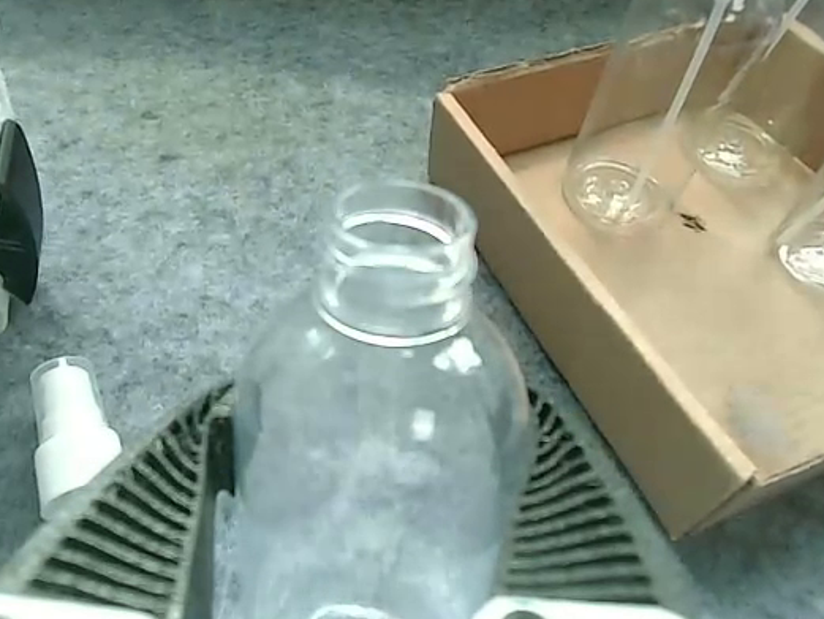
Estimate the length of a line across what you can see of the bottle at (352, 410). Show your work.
Physical size ~ 4.5 cm
Endpoints: (236, 410), (529, 410)
Apparent size = 529 - 236 = 293 px
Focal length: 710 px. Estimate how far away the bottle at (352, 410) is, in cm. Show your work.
Depth = focal length * physical size / apparent size = 710 * 4.5 / 293 = 10.9 cm
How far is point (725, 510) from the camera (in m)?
0.176
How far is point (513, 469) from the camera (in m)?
0.103
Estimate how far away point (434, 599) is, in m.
0.107
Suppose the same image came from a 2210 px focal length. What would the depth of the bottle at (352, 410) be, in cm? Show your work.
Depth = focal length * physical size / apparent size = 2210 * 4.5 / 293 = 33.9 cm
